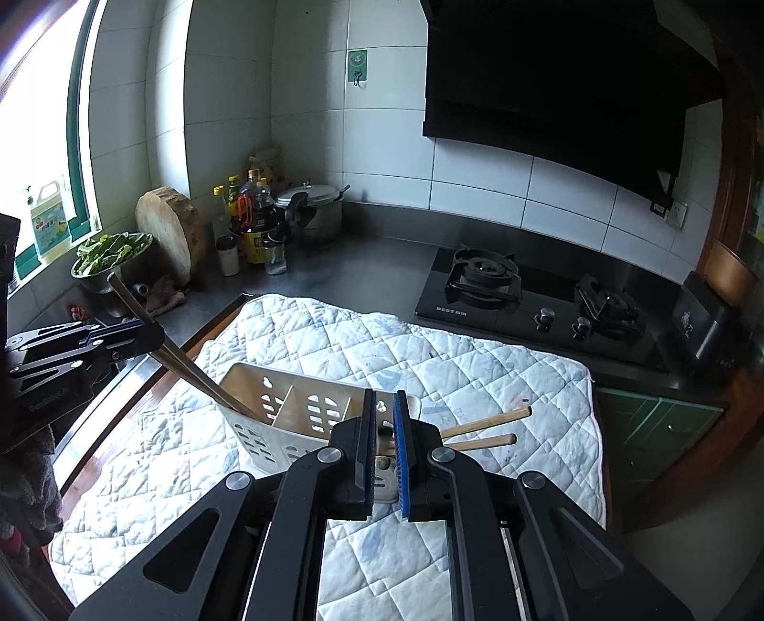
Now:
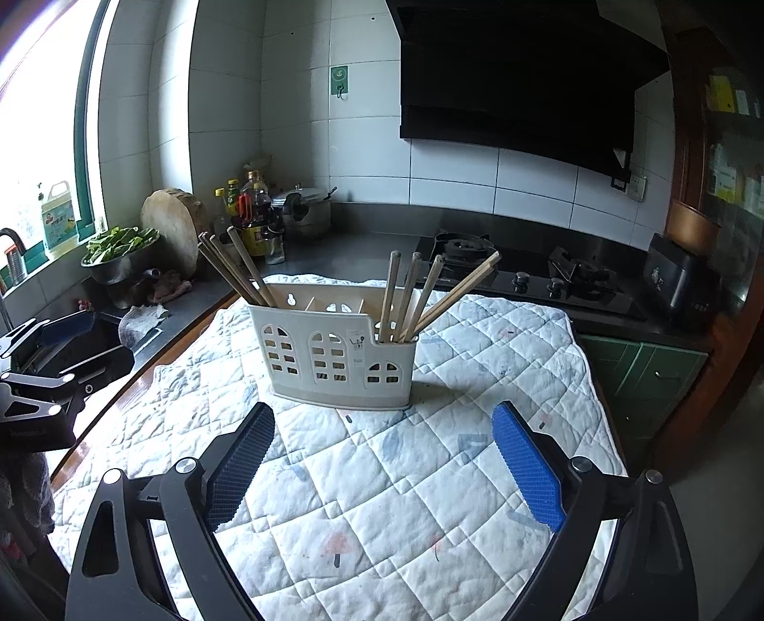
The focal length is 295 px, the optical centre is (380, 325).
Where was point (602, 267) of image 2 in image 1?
[632, 304]
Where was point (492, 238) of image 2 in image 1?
[517, 257]
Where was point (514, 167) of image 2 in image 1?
[549, 179]
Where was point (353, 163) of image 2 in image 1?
[369, 159]
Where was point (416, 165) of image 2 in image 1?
[439, 167]
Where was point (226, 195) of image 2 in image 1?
[226, 193]
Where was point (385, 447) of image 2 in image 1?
[365, 546]
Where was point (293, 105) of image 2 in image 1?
[306, 91]
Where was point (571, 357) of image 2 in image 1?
[586, 437]
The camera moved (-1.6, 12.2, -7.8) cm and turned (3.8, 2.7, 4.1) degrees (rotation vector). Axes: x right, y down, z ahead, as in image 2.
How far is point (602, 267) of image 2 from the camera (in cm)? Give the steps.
Same point in image 1: (632, 304)
Lens distortion: too large to triangulate
Estimated depth ≈ 77.3 cm
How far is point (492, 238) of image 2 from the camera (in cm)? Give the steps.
Same point in image 1: (517, 257)
Lens distortion: too large to triangulate
Estimated depth ≈ 104.2 cm
